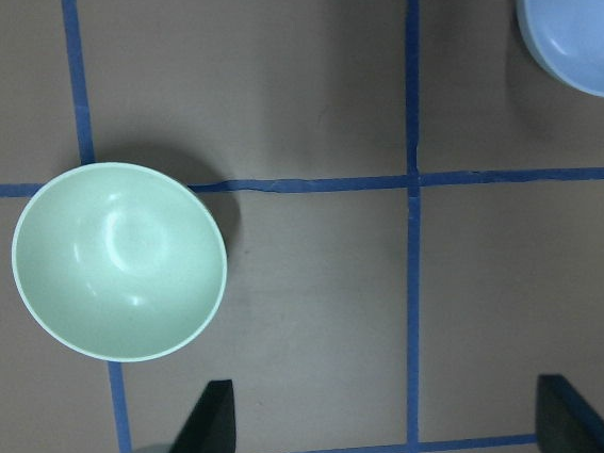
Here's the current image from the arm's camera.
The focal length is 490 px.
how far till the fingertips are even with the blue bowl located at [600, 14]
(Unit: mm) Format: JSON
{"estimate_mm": 224}

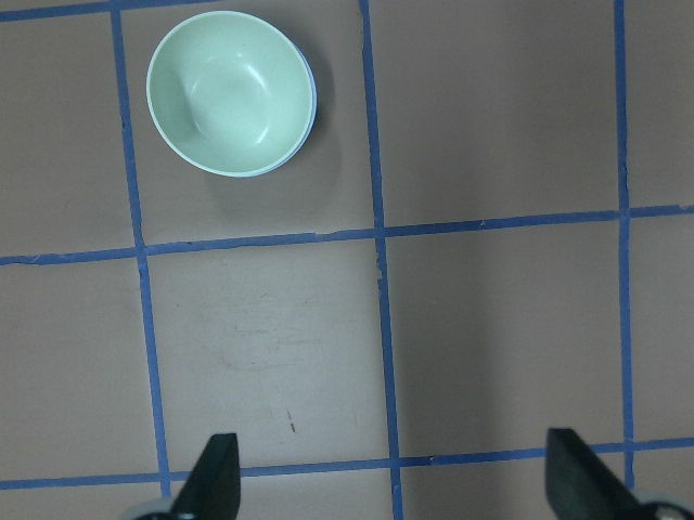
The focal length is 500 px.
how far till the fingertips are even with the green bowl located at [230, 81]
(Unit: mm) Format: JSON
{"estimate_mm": 340}

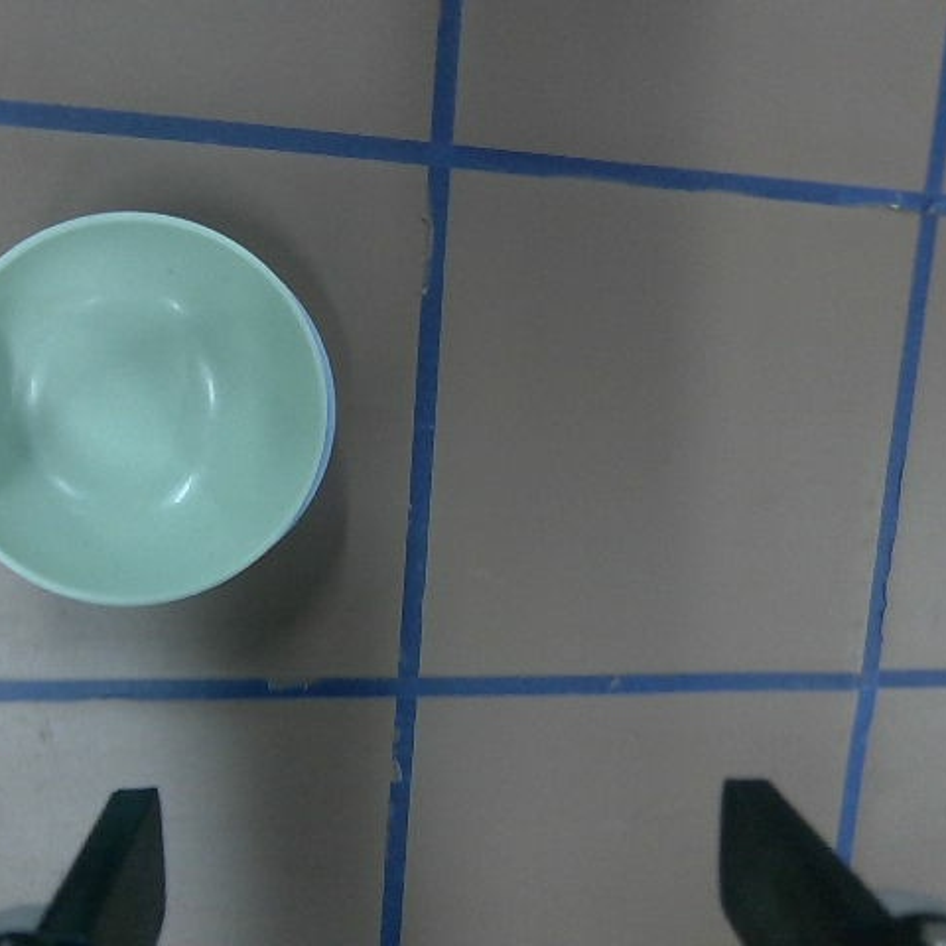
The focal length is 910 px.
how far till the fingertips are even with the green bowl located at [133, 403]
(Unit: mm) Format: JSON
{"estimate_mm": 220}

